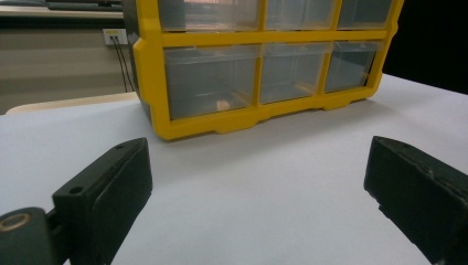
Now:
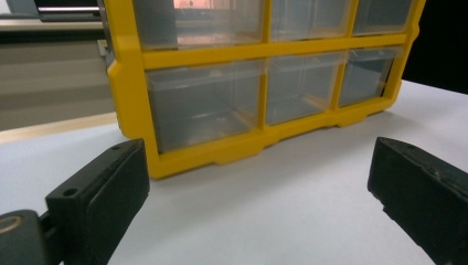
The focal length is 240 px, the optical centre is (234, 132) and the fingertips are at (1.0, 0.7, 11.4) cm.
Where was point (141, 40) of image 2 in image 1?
[161, 23]
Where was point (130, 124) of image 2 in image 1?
[149, 91]
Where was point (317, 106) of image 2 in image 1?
[305, 91]
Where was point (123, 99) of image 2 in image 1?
[145, 70]
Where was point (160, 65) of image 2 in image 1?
[175, 44]
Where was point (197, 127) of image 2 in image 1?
[201, 101]
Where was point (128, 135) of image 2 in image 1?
[147, 100]
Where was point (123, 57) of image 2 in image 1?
[147, 36]
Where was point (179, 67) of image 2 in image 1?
[190, 47]
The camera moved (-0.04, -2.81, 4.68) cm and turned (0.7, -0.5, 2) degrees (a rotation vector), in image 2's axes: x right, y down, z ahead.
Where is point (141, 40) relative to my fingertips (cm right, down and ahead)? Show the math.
Match in image 1: (161, 23)
Lens distortion: small
Without the rotation = (161, 23) rotated by (-0.7, 0.5, -2) degrees = (160, 29)
Shift in x = 160 - 141 = 19 px
Pixels from centre = 160 - 234 = -74 px
Depth = (focal length · move right - pixels from centre · move ahead) / shift = (240 · (-0.04) - (-74) · 4.68) / 19 = (-9.6 - (-346.32)) / 19 = 336.72 / 19 = 17.7 cm
Right of the camera = (x - centre x) · depth / focal length = (141 - 234) · 17.7 / 240 = -6.9 cm
Down from the camera = (y - centre y) · depth / focal length = (40 - 132) · 17.7 / 240 = -6.8 cm
From the fingertips = (right, down, depth) - fingertips = (-6.9, -6.8, 17.7) - (1.0, 0.7, 11.4) = (-7.9, -7.5, 6.3) cm
Between the fingers? no
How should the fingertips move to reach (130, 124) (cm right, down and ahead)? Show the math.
Match in image 1: (149, 91)
Lens distortion: small
Without the rotation = (149, 91) rotated by (-0.7, 0.5, -2) degrees = (150, 97)
Shift in y = 97 - 124 = -27 px
Pixels from centre = 97 - 132 = -35 px
Depth = (focal length · move down - pixels from centre · move ahead) / shift = (240 · (-2.81) - (-35) · 4.68) / (-27) = (-674.4 - (-163.8)) / (-27) = -510.6 / (-27) = 18.9 cm
Right of the camera = (x - centre x) · depth / focal length = (130 - 234) · 18.9 / 240 = -8.2 cm
Down from the camera = (y - centre y) · depth / focal length = (124 - 132) · 18.9 / 240 = -0.6 cm
From the fingertips = (right, down, depth) - fingertips = (-8.2, -0.6, 18.9) - (1.0, 0.7, 11.4) = (-9.2, -1.3, 7.5) cm
Between the fingers? no
